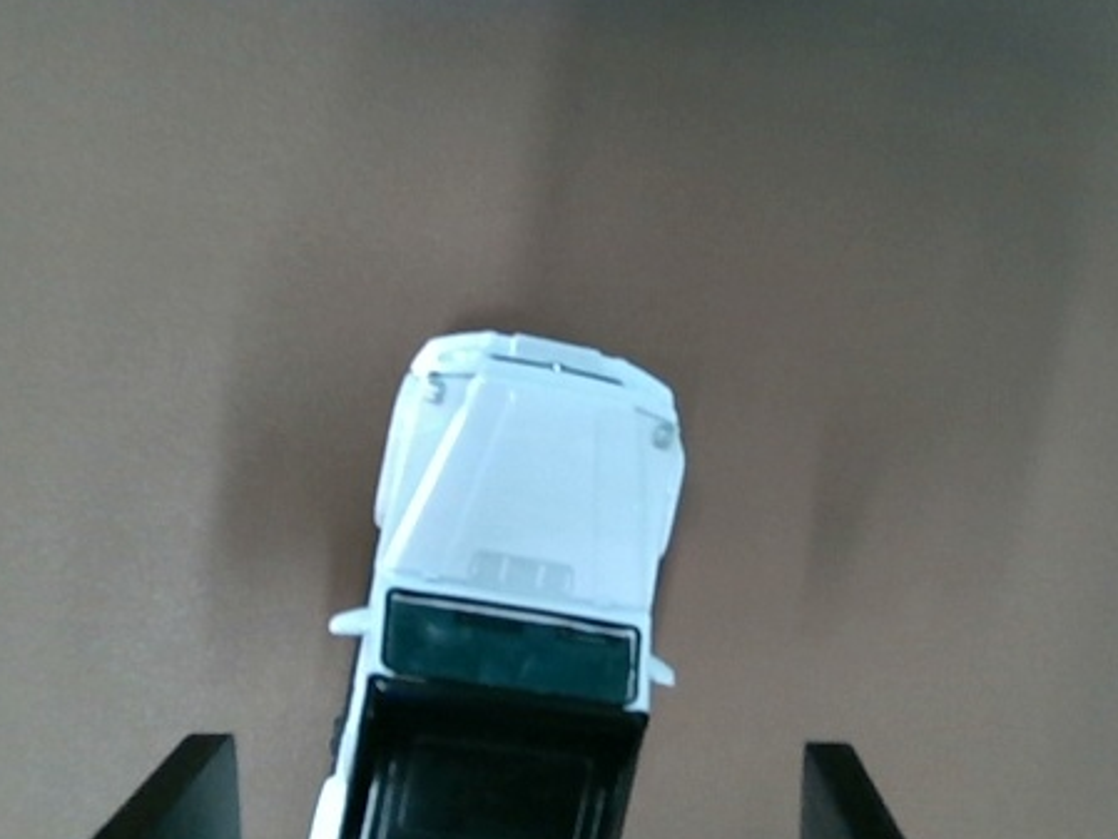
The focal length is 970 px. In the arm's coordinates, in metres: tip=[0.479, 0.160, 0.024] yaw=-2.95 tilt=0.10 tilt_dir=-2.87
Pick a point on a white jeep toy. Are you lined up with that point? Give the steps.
White jeep toy: pixel (511, 633)
Going straight down, the gripper lands at: (527, 760)
Gap right in the picture ~ -0.003 m
Gap up in the picture ~ 0.027 m
Picture right, in the arm's axes = (cos(yaw), sin(yaw)) = (cos(-2.95), sin(-2.95)) = (-0.982, -0.190)
Picture up, in the arm's axes = (-sin(yaw), cos(yaw)) = (0.190, -0.982)
Move = gap right * picture right + gap up * picture up = -0.003 * (-0.982, -0.190) + 0.027 * (0.190, -0.982) = (0.008, -0.026) m
New position = tip + move = (0.479, 0.160) + (0.008, -0.026) = (0.487, 0.134) m
Distance to move = sqrt(0.008**2 + (-0.026)**2) = 0.027 m
Lined up (within 0.02 m)? 0.027 >= 0.02, so no
